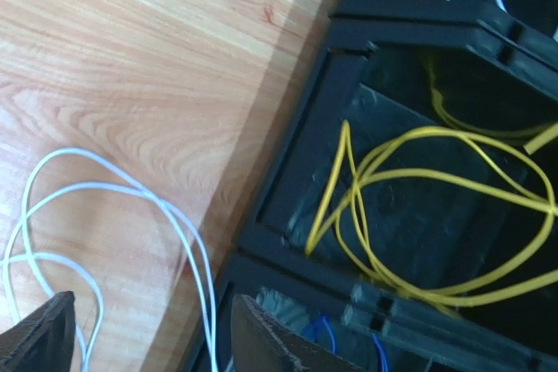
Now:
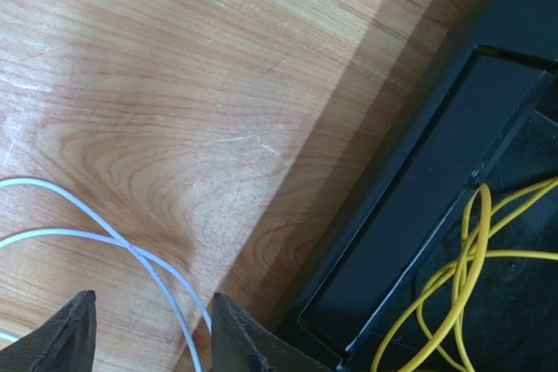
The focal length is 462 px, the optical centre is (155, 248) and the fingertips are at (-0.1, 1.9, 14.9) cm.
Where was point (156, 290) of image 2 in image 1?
[159, 226]
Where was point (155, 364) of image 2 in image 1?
[162, 285]
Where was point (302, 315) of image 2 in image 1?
[256, 219]
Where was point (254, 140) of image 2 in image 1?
[214, 120]
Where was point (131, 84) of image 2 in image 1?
[136, 87]
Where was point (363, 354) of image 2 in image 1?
[298, 236]
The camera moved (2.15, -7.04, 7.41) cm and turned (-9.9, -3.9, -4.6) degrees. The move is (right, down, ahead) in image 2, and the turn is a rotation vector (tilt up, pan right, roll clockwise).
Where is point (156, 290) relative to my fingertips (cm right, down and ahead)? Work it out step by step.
Match in image 1: (159, 226)
Lens distortion: small
With the camera's turn undone = (159, 226) rotated by (9.9, 3.9, 4.6) degrees = (196, 146)
Parallax in y = 146 - 290 = -144 px
Pixels from centre = 146 - 248 = -102 px
Depth = (focal length · move down - pixels from centre · move ahead) / parallax = (462 · (-7.04) - (-102) · 7.41) / (-144) = (-3252.48 - (-755.82)) / (-144) = -2496.66 / (-144) = 17.3 cm
Right of the camera = (x - centre x) · depth / focal length = (156 - 155) · 17.3 / 462 = 0.0 cm
Down from the camera = (y - centre y) · depth / focal length = (290 - 248) · 17.3 / 462 = 1.6 cm
From the fingertips = (right, down, depth) - fingertips = (0.0, 1.6, 17.3) - (-0.1, 1.9, 14.9) = (0.1, -0.3, 2.4) cm
Between the fingers? no
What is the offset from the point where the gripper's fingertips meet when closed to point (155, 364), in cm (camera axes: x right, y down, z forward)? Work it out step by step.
Match in image 1: (162, 285)
Lens distortion: small
With the camera's turn undone = (162, 285) rotated by (9.9, 3.9, 4.6) degrees = (194, 207)
Parallax in y = 207 - 364 = -157 px
Pixels from centre = 207 - 248 = -41 px
Depth = (focal length · move down - pixels from centre · move ahead) / parallax = (462 · (-7.04) - (-41) · 7.41) / (-157) = (-3252.48 - (-303.81)) / (-157) = -2948.67 / (-157) = 18.8 cm
Right of the camera = (x - centre x) · depth / focal length = (155 - 155) · 18.8 / 462 = 0.0 cm
Down from the camera = (y - centre y) · depth / focal length = (364 - 248) · 18.8 / 462 = 4.7 cm
From the fingertips = (right, down, depth) - fingertips = (0.0, 4.7, 18.8) - (-0.1, 1.9, 14.9) = (0.1, 2.8, 3.9) cm
Between the fingers? no
